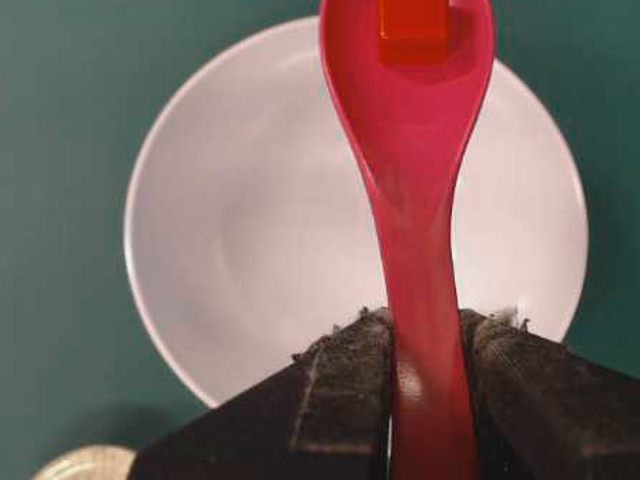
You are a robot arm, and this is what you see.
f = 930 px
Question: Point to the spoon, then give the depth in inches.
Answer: (419,222), 6in

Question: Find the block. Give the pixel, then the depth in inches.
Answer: (414,6), 6in

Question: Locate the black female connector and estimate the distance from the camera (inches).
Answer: Black female connector not found.

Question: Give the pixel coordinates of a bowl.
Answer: (243,222)

